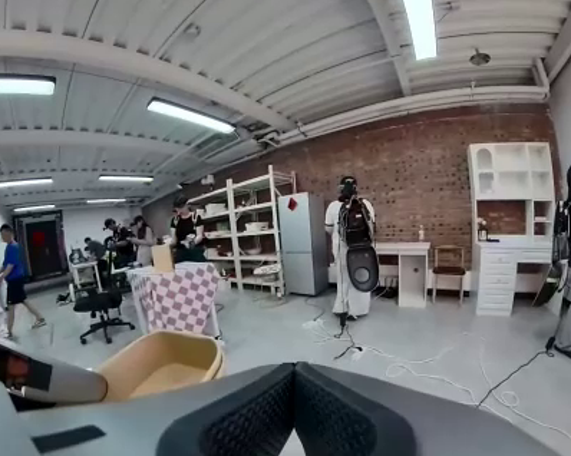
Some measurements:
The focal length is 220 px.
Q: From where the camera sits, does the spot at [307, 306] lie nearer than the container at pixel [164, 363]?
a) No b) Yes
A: a
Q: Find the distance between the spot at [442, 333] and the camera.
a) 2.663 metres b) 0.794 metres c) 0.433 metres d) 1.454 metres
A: d
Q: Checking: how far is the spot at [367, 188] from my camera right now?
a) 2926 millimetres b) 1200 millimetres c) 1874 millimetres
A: a
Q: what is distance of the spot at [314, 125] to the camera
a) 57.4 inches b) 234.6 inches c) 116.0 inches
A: c
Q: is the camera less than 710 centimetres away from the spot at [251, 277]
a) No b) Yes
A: b
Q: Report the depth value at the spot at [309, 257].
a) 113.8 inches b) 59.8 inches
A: a
